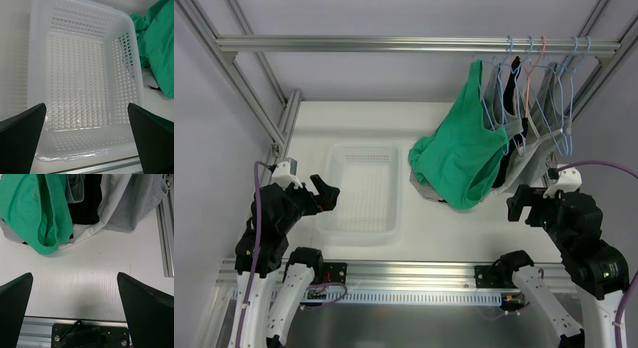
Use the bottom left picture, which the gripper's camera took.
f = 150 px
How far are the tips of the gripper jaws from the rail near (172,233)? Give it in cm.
Roughly 36.3 cm.
